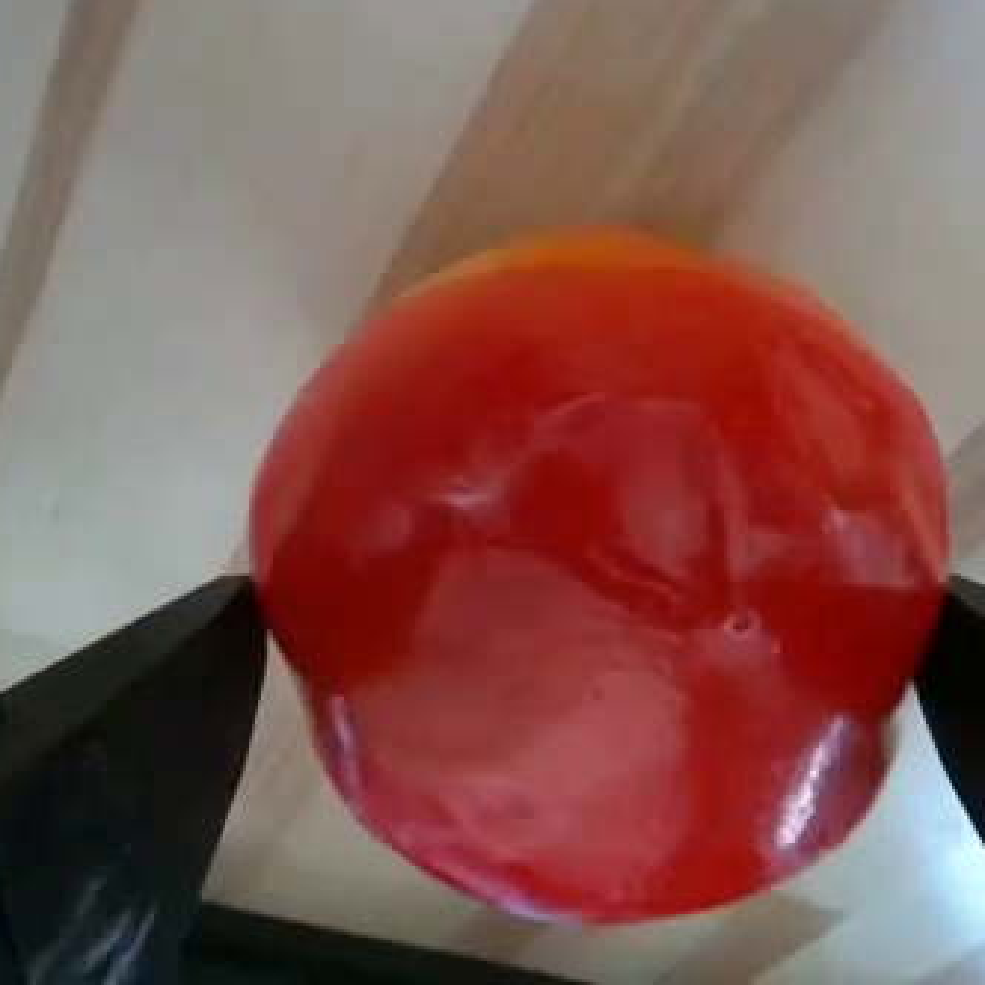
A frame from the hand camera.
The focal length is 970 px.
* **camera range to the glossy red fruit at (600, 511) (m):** 0.082
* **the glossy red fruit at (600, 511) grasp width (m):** 0.066
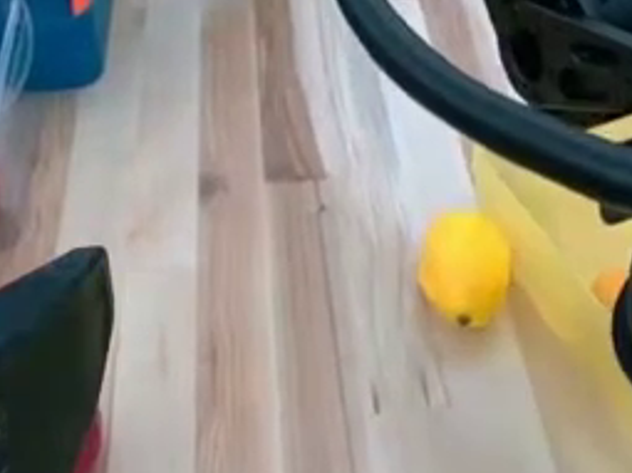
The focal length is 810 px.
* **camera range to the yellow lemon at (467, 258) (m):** 0.425
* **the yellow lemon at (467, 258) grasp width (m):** 0.049
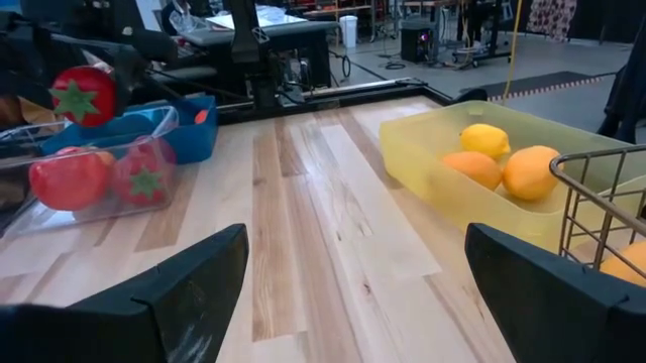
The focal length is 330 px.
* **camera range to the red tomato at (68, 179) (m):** 0.392
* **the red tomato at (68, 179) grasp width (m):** 0.091
